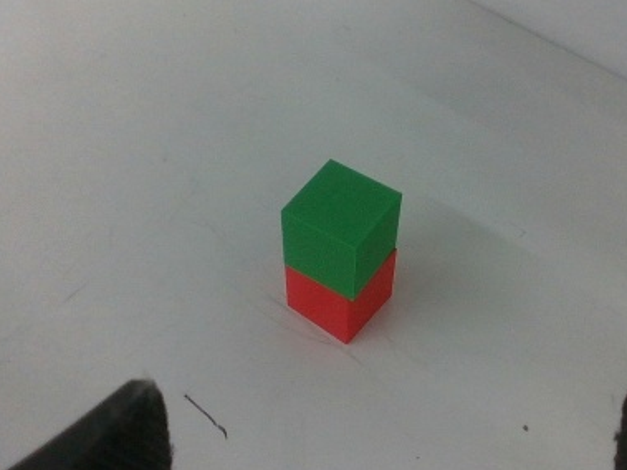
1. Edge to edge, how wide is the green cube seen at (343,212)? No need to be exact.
7 centimetres.
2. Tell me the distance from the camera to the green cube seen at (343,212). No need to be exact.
41 centimetres.
